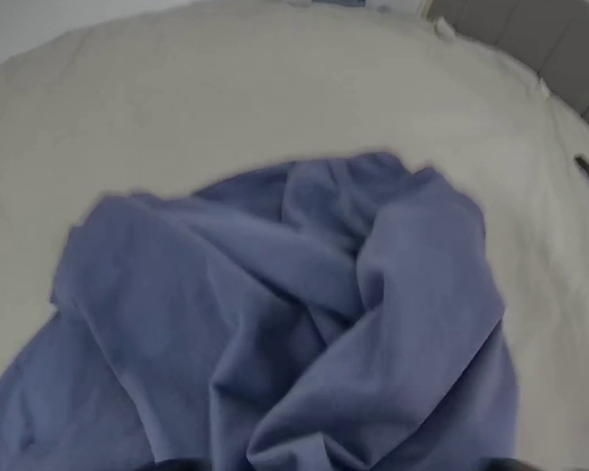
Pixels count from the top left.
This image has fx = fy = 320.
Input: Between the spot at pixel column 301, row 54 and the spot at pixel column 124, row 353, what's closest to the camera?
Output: spot at pixel column 124, row 353
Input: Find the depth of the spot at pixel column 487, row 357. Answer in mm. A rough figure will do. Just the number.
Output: 110
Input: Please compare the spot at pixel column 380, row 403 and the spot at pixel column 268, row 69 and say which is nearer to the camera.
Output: spot at pixel column 380, row 403
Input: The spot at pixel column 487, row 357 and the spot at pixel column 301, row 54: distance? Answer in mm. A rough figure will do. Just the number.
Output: 439
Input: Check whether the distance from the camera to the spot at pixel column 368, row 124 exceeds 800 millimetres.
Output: nope
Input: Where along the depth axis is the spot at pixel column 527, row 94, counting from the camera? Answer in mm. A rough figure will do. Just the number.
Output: 525
